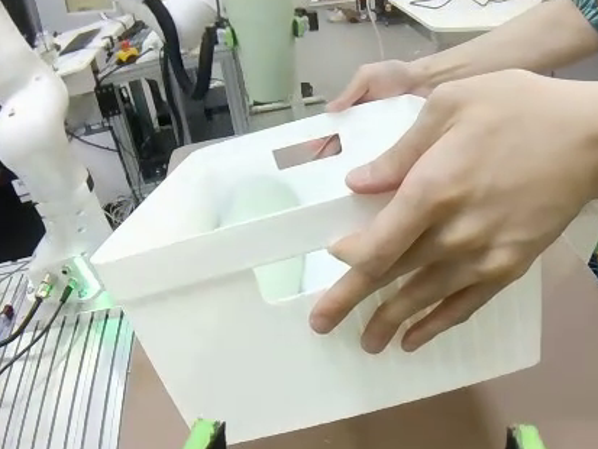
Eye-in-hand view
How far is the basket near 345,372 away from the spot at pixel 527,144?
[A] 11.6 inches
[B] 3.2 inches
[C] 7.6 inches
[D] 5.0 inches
[C] 7.6 inches
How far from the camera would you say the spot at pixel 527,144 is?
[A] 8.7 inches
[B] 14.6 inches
[A] 8.7 inches
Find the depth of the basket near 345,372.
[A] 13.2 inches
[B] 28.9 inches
[A] 13.2 inches
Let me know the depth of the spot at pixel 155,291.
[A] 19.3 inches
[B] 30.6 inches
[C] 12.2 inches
[C] 12.2 inches
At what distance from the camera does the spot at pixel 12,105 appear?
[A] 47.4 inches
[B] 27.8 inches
[B] 27.8 inches
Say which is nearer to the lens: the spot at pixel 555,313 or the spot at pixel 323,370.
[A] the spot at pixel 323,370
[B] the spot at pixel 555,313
[A] the spot at pixel 323,370
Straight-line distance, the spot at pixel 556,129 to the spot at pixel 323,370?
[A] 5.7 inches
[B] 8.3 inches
[B] 8.3 inches
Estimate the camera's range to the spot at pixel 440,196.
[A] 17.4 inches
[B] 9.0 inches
[B] 9.0 inches
